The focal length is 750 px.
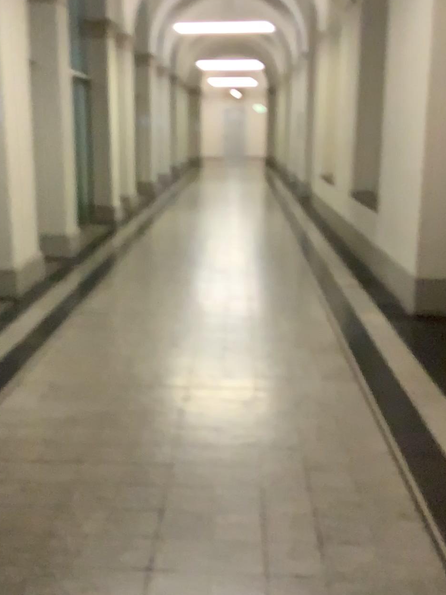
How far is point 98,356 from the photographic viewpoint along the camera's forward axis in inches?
186

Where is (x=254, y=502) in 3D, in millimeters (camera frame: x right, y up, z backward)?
(125, -815, -3018)

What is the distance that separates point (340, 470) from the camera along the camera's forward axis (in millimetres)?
3310

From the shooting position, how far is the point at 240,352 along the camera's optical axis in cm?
483

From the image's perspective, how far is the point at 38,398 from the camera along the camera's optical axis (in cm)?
405

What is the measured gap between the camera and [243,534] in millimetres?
2782

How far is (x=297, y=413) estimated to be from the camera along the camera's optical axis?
393 cm

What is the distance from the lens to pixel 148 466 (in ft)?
10.9

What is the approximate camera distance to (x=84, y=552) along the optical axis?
2.65 m

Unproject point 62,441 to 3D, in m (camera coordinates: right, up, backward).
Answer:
(-0.76, -0.68, -3.55)

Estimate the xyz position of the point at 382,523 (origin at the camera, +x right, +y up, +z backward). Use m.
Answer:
(0.60, -0.86, -2.89)

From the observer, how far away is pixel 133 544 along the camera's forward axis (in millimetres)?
2700
